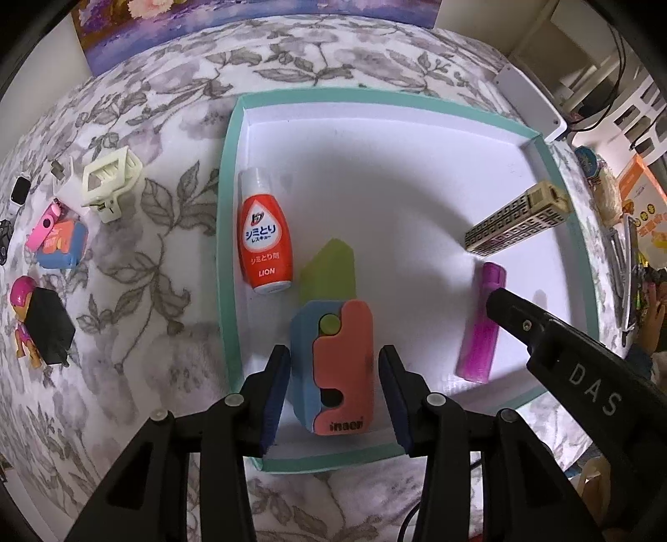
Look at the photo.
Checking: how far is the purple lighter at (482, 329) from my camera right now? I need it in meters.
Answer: 0.143 meters
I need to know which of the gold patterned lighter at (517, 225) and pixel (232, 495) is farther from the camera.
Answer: the gold patterned lighter at (517, 225)
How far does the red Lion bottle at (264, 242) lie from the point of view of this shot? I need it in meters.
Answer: 0.126 meters
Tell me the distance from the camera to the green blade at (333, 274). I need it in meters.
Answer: 0.131 meters
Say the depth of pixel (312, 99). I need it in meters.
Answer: 0.147 meters
